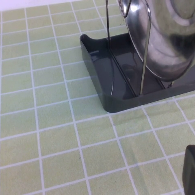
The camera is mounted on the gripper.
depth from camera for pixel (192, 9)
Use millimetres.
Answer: 263 millimetres
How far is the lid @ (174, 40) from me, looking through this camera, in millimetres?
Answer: 309 millimetres
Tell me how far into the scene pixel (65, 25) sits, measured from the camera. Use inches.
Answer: 20.2 inches
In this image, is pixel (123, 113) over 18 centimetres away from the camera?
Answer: yes
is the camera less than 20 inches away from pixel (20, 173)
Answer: yes
